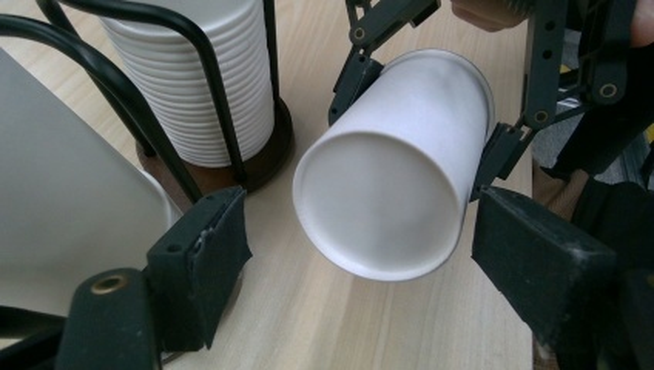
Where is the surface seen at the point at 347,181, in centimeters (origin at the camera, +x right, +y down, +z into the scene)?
(0.7, -0.1, 10.6)

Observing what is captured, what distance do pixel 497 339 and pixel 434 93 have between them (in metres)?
0.151

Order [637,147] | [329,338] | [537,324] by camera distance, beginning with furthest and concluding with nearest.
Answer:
[637,147]
[329,338]
[537,324]

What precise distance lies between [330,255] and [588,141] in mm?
428

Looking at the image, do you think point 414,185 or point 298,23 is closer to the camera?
point 414,185

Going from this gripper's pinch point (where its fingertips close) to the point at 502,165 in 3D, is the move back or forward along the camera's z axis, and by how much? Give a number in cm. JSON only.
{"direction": "forward", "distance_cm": 2.6}

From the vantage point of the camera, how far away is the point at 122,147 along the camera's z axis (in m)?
0.234

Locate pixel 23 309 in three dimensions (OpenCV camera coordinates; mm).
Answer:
(-104, 43, 115)

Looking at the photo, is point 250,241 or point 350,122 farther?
point 250,241

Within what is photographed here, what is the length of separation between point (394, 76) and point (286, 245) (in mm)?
122

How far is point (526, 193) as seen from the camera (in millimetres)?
239

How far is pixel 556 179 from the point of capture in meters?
0.327

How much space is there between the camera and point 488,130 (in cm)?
14.5

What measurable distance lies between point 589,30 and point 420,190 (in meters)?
0.092

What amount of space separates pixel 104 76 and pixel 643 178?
1.282 meters

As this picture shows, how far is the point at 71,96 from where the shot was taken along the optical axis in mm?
253

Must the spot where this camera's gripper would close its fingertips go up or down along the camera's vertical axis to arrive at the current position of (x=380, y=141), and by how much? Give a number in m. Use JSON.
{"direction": "up", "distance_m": 0.019}

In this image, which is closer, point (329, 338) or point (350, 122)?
point (350, 122)

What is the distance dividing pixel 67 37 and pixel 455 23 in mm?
338

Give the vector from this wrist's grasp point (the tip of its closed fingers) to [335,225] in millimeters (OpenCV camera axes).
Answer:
(-7, 8, 4)

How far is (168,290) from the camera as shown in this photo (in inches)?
2.55

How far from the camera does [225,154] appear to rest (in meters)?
0.207

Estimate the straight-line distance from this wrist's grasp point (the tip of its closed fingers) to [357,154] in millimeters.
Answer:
20

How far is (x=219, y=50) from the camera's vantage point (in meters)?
0.147

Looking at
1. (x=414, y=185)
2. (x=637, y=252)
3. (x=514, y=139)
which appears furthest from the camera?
(x=637, y=252)

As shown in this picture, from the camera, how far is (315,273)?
199 millimetres

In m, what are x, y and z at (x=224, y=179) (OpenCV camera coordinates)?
(-0.065, -0.003, 0.214)
